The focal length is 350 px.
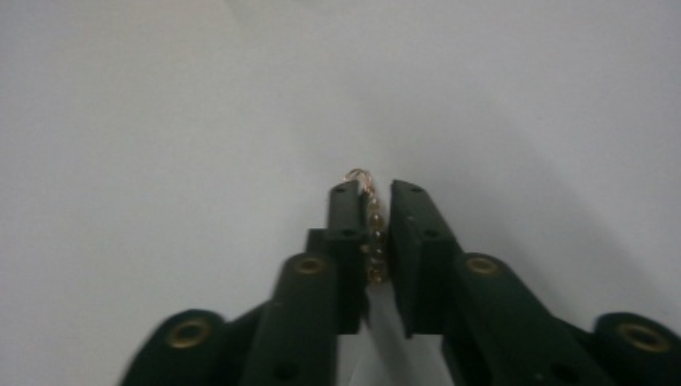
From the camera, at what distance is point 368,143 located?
12.9 cm

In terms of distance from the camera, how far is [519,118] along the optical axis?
0.430 ft

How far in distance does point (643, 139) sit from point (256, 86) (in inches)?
5.82

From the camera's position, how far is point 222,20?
0.524 feet

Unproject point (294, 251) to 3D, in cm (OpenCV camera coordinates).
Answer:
(-1.4, 1.9, 11.4)

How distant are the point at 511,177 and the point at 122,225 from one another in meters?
0.137

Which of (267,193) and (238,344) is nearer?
(238,344)

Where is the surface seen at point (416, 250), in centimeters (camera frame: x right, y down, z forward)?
(1.6, 1.2, 7.3)

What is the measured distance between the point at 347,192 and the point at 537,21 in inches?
4.93

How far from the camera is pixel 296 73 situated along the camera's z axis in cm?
14.5

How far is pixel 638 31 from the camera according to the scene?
14.6cm

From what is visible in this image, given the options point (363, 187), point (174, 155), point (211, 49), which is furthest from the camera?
point (211, 49)

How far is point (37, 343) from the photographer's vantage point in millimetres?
106

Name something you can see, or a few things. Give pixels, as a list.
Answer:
- small gold bead chain (373, 230)

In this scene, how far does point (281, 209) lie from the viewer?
120 mm

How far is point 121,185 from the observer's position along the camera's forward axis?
12.7 cm

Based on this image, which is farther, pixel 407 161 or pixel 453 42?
pixel 453 42

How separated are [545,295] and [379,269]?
0.179 ft
